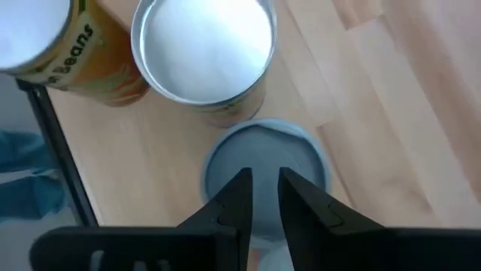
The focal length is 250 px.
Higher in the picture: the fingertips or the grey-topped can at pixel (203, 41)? The grey-topped can at pixel (203, 41).
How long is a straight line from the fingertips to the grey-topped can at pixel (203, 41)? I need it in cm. About 6.9 centimeters.
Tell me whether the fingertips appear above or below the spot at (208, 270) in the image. Above.
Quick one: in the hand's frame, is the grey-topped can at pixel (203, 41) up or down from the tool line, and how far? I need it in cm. Up: 5.7 centimeters.
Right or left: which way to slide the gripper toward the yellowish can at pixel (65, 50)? Left.
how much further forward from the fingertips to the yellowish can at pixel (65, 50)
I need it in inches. About 1.5 inches.
